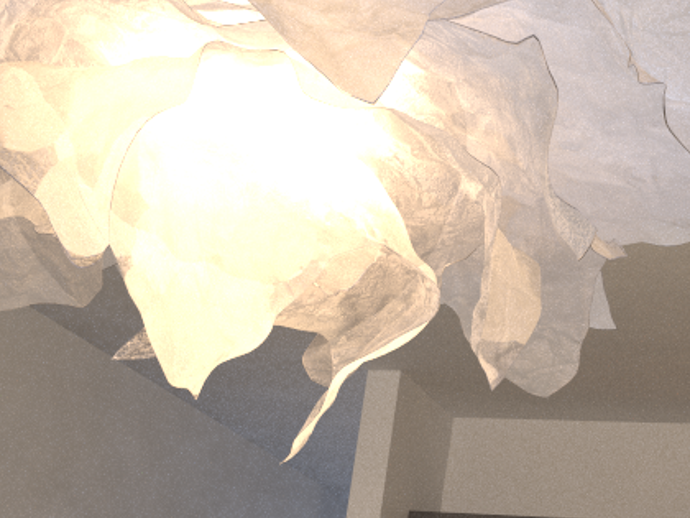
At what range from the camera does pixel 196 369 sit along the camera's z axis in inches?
56.3

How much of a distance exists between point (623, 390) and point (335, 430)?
1649 millimetres

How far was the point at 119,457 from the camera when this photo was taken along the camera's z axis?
6096mm

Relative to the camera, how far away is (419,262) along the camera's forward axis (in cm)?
158

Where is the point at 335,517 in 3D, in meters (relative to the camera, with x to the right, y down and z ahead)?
(-0.05, 1.42, 8.02)

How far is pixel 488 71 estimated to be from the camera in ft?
4.67

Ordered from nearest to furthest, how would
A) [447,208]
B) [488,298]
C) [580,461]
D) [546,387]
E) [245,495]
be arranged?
[488,298]
[447,208]
[546,387]
[580,461]
[245,495]

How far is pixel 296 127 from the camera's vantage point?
5.01 feet

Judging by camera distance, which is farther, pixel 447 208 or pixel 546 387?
pixel 546 387

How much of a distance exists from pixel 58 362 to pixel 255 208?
175 inches

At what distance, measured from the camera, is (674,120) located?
155 cm

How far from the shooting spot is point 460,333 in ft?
16.8

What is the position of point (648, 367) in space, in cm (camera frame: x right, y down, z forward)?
(110, 39, 518)

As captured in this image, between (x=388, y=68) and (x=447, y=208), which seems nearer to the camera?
(x=388, y=68)

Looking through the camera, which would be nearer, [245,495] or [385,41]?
[385,41]

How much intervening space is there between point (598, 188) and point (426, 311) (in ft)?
0.78

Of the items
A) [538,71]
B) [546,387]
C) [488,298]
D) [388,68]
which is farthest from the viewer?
[546,387]

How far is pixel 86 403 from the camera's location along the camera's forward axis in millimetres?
5890

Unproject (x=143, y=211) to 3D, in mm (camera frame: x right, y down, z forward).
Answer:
(-186, -44, 1394)

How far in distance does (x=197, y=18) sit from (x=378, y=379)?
14.4 feet

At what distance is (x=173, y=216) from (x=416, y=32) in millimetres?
307

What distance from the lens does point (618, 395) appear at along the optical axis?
556 cm

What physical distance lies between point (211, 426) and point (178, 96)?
217 inches
